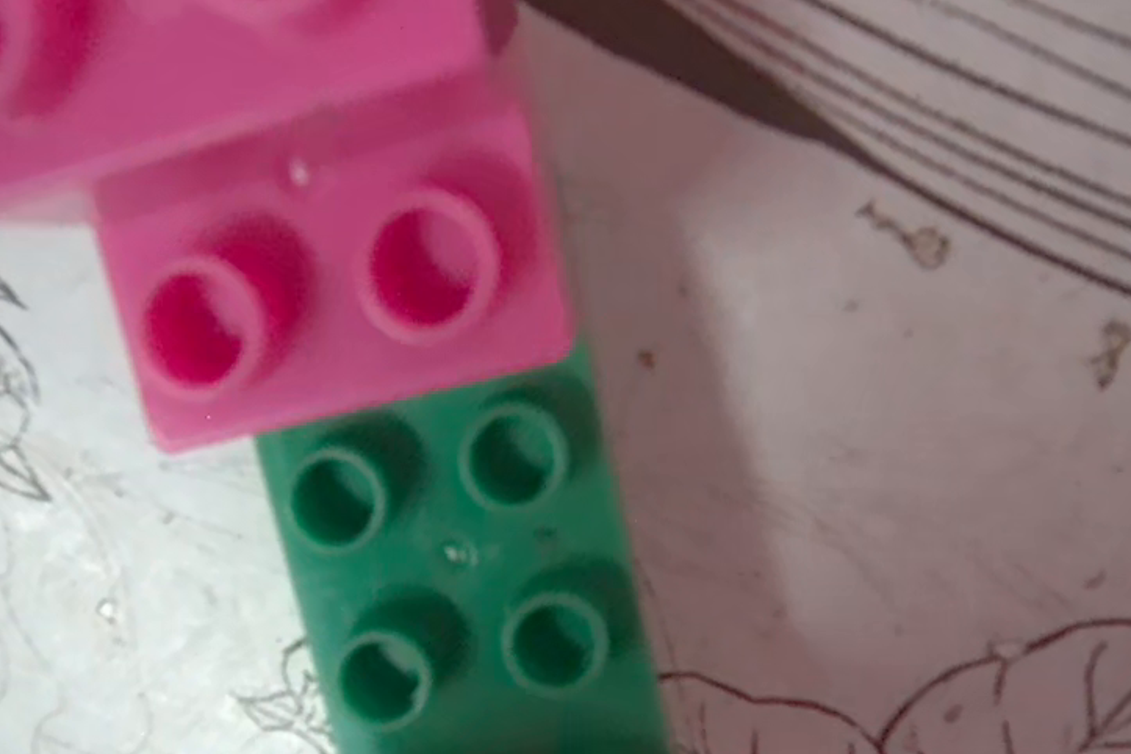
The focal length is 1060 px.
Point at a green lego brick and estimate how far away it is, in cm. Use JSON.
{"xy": [449, 504], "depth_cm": 9.3}
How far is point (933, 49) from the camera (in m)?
0.101
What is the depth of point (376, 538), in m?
0.093
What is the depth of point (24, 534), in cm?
12.2
